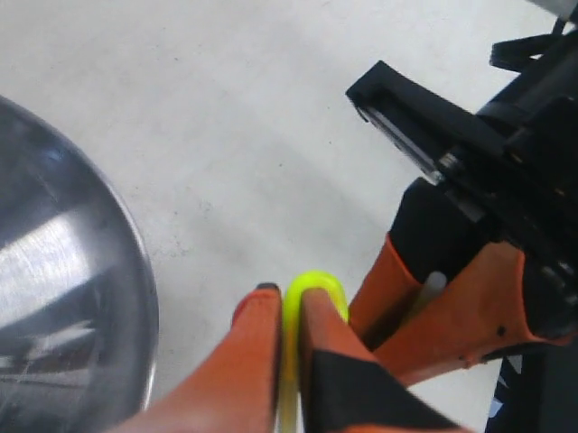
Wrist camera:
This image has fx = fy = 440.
Tell me the distance from the viewpoint to the point at (468,375).
The point at (468,375) sits about 28.4 cm away.
Find the real distance, not the image one, between the point at (468,375) and the point at (391,347).
Around 16.3 cm.
how far the point at (150,251) from the point at (21,52)
Best guess: 13.0 cm.
